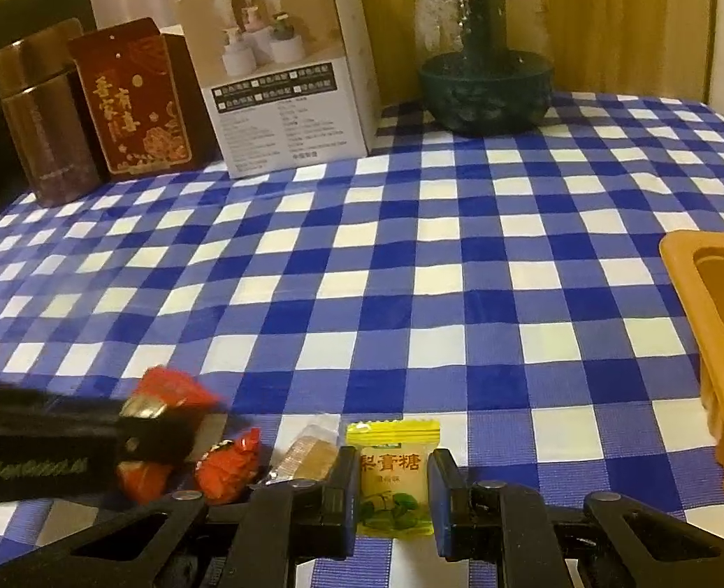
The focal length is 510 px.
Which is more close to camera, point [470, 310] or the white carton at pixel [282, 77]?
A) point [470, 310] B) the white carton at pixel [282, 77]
A)
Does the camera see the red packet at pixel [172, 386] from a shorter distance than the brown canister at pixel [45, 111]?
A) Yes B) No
A)
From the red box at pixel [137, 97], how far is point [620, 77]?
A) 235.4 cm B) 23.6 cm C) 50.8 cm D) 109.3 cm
C)
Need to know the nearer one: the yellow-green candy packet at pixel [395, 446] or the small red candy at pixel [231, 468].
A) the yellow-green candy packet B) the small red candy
A)
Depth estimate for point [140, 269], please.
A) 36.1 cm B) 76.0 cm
A)
